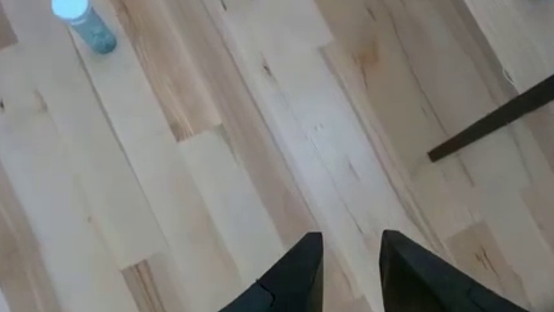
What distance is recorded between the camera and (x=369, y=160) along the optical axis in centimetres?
36.2

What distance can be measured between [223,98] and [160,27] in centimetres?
9.0

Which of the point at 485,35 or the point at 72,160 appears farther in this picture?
the point at 72,160

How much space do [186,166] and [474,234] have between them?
0.265m

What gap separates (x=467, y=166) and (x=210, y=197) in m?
0.237

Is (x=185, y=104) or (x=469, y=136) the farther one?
(x=185, y=104)

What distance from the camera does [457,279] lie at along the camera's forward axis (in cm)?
7.1

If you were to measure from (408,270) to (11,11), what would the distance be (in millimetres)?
441

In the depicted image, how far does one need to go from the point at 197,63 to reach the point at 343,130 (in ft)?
0.485

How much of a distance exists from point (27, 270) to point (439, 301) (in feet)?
1.216

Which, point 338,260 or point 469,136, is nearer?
point 469,136

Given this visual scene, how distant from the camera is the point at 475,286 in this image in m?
0.068

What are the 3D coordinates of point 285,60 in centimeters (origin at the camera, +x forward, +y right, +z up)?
(38.4, 0.9, 8.9)

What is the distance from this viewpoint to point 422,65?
0.382 m

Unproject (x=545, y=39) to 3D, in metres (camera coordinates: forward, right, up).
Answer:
(0.228, 0.160, 0.070)

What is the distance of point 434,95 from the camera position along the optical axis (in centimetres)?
37.5

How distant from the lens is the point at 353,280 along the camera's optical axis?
0.339 m

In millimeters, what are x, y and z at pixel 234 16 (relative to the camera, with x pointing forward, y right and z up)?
(394, -38, 131)

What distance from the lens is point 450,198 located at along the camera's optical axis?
0.353m

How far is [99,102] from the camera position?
0.376 metres

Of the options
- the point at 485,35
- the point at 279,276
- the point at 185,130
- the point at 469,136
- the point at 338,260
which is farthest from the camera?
the point at 185,130

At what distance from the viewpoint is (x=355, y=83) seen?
1.242 ft

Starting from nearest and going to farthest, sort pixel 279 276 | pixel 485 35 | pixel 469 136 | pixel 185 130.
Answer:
pixel 279 276 < pixel 485 35 < pixel 469 136 < pixel 185 130
